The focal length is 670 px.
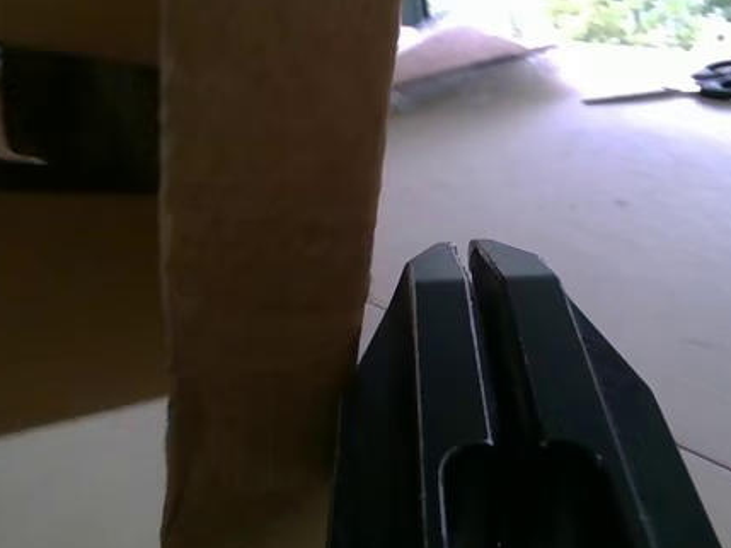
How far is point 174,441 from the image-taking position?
78 millimetres

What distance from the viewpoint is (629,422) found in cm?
6.3

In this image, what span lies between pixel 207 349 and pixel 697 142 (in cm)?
42.7

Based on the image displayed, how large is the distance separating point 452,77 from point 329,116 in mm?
528

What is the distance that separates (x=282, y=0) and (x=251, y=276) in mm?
28

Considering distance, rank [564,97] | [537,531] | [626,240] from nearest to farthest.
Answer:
[537,531] < [626,240] < [564,97]

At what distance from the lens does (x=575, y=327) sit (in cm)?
7.1

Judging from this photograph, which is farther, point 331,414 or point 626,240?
point 626,240

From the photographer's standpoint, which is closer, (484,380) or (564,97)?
(484,380)

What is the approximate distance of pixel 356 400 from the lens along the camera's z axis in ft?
0.231

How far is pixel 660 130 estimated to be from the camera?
44.8 centimetres

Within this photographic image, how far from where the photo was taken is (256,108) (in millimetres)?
68

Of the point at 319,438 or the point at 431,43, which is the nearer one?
the point at 319,438

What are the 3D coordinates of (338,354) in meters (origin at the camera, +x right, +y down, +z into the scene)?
(-0.003, 0.009, 0.077)

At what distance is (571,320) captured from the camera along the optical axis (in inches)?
2.82

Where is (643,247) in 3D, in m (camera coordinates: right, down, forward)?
(0.143, -0.013, 0.341)

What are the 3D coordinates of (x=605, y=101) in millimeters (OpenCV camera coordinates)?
(187, -134, 510)

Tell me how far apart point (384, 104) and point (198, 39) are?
0.020 m

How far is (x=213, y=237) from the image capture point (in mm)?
71

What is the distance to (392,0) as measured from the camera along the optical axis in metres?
0.068

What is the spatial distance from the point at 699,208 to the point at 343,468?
349 mm

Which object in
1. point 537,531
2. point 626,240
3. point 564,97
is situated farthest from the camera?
point 564,97

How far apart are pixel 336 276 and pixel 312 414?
0.054ft
